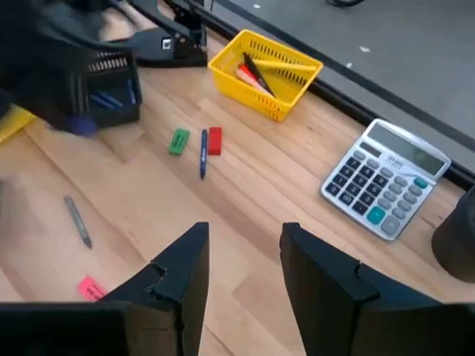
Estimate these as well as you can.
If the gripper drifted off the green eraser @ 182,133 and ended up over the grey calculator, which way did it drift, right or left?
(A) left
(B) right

B

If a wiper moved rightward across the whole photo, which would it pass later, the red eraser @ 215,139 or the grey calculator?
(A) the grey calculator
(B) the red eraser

A

